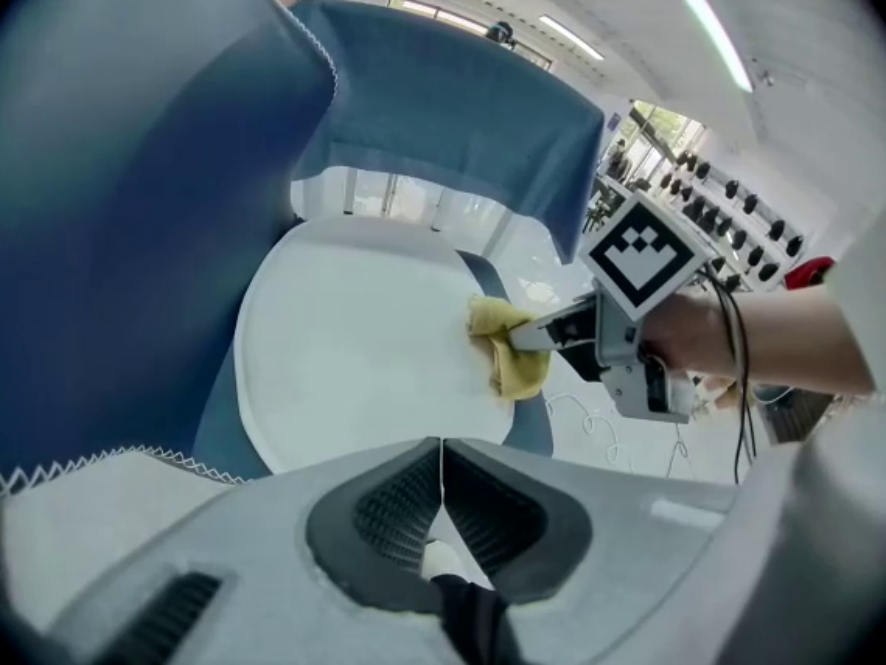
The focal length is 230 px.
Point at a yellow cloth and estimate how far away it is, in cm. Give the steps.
Pixel: (518, 372)
Edges: (488, 297), (535, 395)
Apparent size = √((535 - 488)² + (395 - 297)²) = 109 px
Physical size ≈ 12.6 cm
Depth = focal length · physical size / apparent size = 230 · 12.6 / 109 = 26.6 cm
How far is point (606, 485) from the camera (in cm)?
5.5
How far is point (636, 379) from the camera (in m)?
0.15
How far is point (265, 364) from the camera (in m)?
0.18
